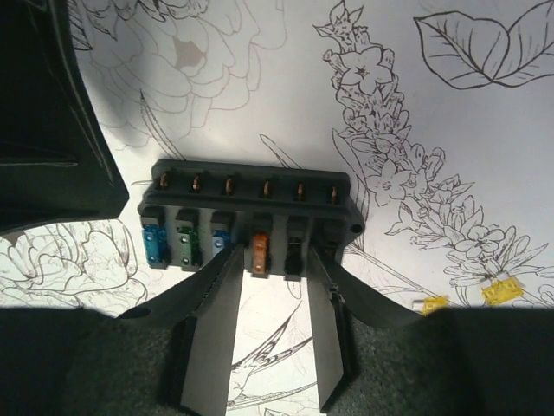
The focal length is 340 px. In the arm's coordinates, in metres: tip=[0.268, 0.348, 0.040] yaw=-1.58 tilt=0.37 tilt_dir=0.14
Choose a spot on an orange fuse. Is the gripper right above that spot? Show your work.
Orange fuse: pixel (260, 238)
Spot straight below the gripper: (266, 251)
Offset right in the image ≈ -0.002 m
Offset up in the image ≈ 0.006 m
Image right, in the arm's axes = (cos(yaw), sin(yaw)) = (cos(-1.58), sin(-1.58)) = (-0.009, -1.000)
Image up, in the arm's axes = (-sin(yaw), cos(yaw)) = (1.000, -0.009)
Move = offset right * image right + offset up * image up = -0.002 * (-0.009, -1.000) + 0.006 * (1.000, -0.009) = (0.006, 0.002) m
Target = tip + move = (0.268, 0.348) + (0.006, 0.002) = (0.274, 0.350) m
Distance to move = sqrt(0.006^2 + 0.002^2) = 0.006 m
Lined up (within 0.02 m)? 0.006 < 0.02, so yes
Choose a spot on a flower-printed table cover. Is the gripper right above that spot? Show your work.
Flower-printed table cover: pixel (418, 97)
Spot straight below the gripper: (266, 251)
Offset right in the image ≈ 0.062 m
Offset up in the image ≈ 0.060 m
Image right, in the arm's axes = (cos(yaw), sin(yaw)) = (cos(-1.58), sin(-1.58)) = (-0.009, -1.000)
Image up, in the arm's axes = (-sin(yaw), cos(yaw)) = (1.000, -0.009)
Move = offset right * image right + offset up * image up = 0.062 * (-0.009, -1.000) + 0.060 * (1.000, -0.009) = (0.059, -0.063) m
Target = tip + move = (0.268, 0.348) + (0.059, -0.063) = (0.327, 0.285) m
Distance to move = sqrt(0.059^2 + (-0.063)^2) = 0.086 m
Lined up (within 0.02 m)? 0.086 >= 0.02, so no
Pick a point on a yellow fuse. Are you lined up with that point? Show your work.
Yellow fuse: pixel (420, 305)
Spot straight below the gripper: (266, 251)
Offset right in the image ≈ 0.087 m
Offset up in the image ≈ -0.060 m
Image right, in the arm's axes = (cos(yaw), sin(yaw)) = (cos(-1.58), sin(-1.58)) = (-0.009, -1.000)
Image up, in the arm's axes = (-sin(yaw), cos(yaw)) = (1.000, -0.009)
Move = offset right * image right + offset up * image up = 0.087 * (-0.009, -1.000) + (-0.060) * (1.000, -0.009) = (-0.061, -0.086) m
Target = tip + move = (0.268, 0.348) + (-0.061, -0.086) = (0.207, 0.262) m
Distance to move = sqrt((-0.061)^2 + (-0.086)^2) = 0.105 m
Lined up (within 0.02 m)? 0.105 >= 0.02, so no
